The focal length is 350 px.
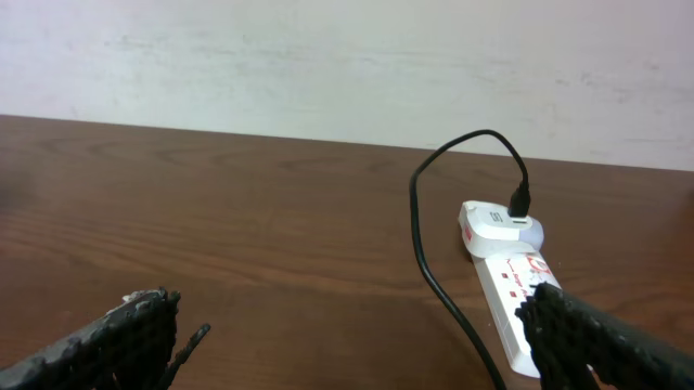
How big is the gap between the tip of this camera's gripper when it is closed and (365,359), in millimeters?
194

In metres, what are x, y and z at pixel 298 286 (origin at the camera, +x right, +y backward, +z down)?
(-0.042, -0.326, 0.086)

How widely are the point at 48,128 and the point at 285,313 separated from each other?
0.59 metres

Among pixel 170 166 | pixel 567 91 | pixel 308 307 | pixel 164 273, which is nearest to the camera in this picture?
pixel 308 307

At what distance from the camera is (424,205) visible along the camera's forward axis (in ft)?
1.49

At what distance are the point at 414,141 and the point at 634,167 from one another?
1.237ft

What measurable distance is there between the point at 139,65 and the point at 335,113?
0.33 meters

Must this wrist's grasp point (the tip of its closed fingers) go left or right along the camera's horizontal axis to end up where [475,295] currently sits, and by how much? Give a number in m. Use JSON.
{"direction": "right", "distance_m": 0.122}

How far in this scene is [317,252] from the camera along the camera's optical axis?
0.36 metres

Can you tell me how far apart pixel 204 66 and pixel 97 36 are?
0.578 feet

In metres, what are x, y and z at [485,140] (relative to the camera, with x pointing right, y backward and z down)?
(0.241, -0.597, -0.091)

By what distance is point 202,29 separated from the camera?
53.6 cm

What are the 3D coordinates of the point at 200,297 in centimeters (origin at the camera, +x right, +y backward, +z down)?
(-12.7, -30.9, 9.2)

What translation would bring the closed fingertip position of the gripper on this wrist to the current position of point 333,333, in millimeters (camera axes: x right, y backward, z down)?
(-8, -189, 78)

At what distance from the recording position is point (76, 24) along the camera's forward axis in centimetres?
55.1

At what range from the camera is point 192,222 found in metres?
0.40

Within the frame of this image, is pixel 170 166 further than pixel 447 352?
Yes

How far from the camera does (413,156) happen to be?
57.6 centimetres

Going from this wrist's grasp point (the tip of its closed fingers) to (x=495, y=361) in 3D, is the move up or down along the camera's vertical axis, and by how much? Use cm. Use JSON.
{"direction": "down", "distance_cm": 9.4}

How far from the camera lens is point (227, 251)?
361 millimetres

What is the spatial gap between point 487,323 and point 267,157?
0.39 meters

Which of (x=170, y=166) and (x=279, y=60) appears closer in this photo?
(x=170, y=166)

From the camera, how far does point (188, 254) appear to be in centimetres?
35.5

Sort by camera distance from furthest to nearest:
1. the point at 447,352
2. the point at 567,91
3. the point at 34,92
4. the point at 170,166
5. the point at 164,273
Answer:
1. the point at 34,92
2. the point at 567,91
3. the point at 170,166
4. the point at 164,273
5. the point at 447,352

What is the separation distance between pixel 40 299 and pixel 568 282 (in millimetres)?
488

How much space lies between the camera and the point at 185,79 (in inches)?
22.68

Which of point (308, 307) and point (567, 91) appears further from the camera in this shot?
point (567, 91)
